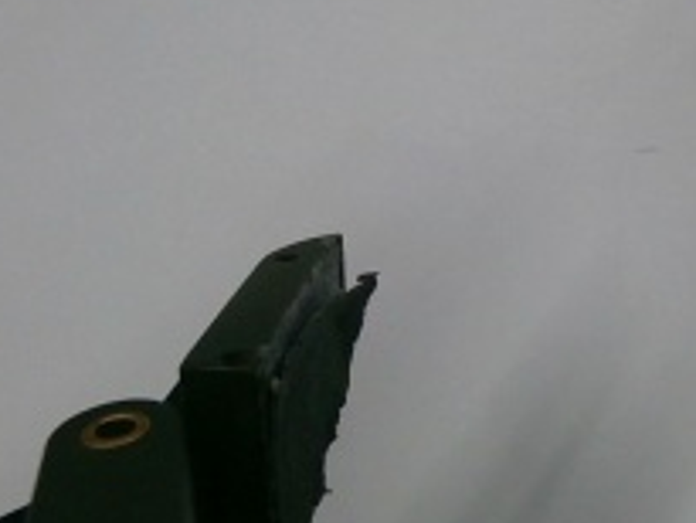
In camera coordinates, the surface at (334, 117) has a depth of 9 in.
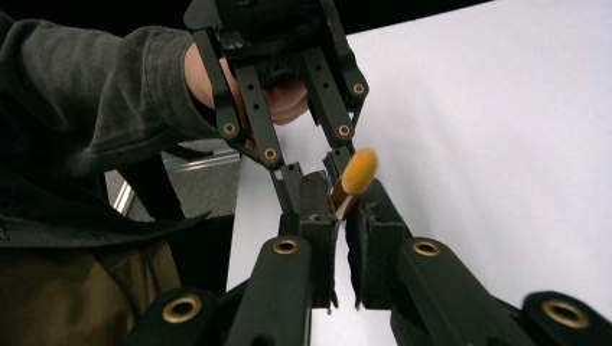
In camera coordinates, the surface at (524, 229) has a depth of 9 in.
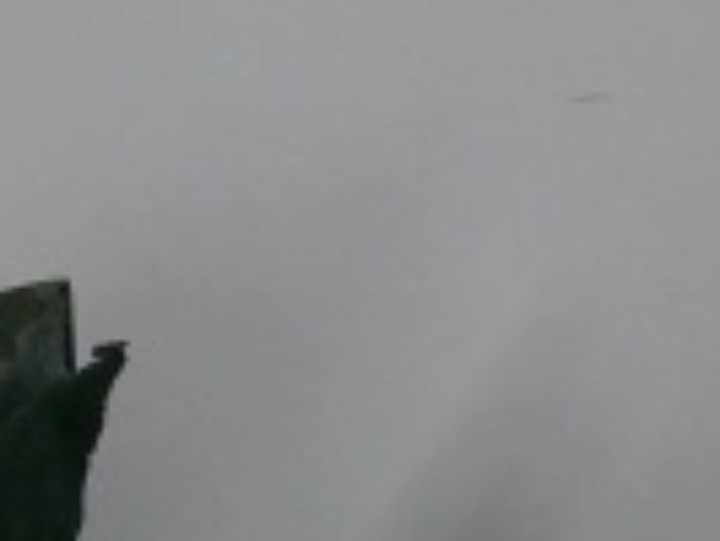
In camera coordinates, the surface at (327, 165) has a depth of 8 in.
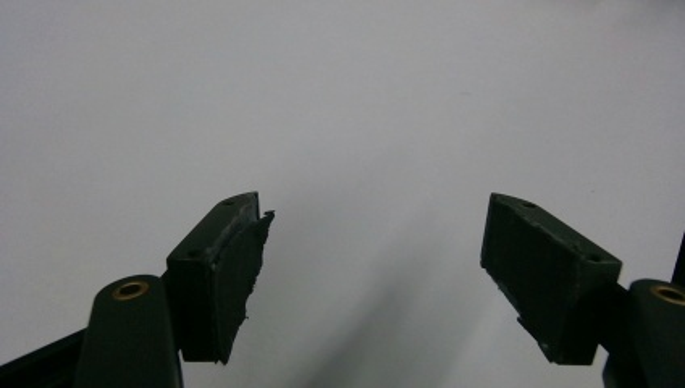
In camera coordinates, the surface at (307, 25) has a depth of 11 in.
